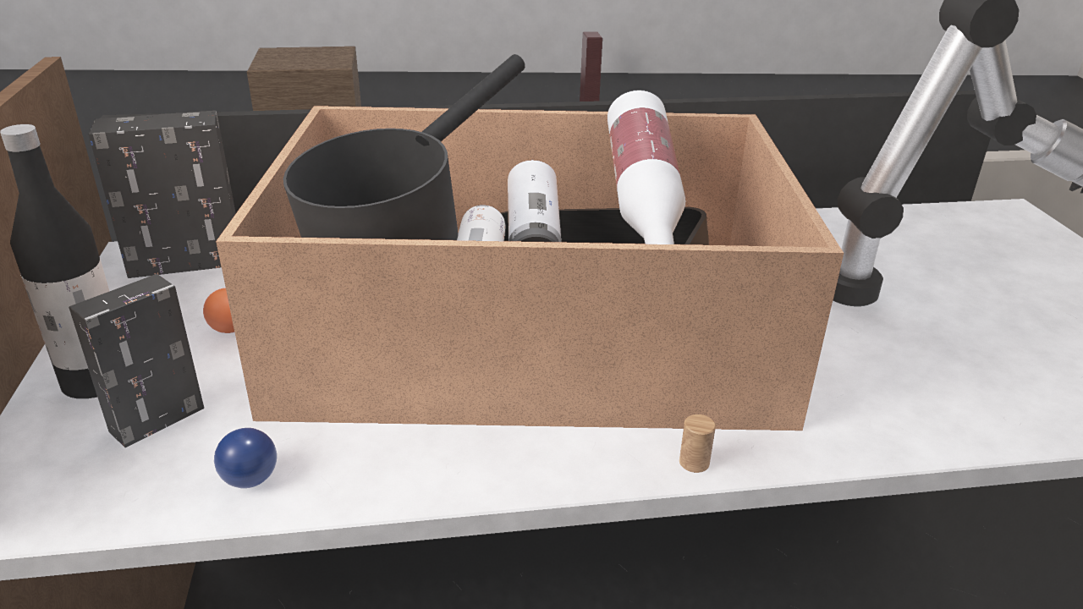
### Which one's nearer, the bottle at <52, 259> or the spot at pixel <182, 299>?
the bottle at <52, 259>

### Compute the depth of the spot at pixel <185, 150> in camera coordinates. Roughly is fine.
roughly 111 cm

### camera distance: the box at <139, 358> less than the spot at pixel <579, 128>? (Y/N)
Y

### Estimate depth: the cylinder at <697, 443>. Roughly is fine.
roughly 84 cm

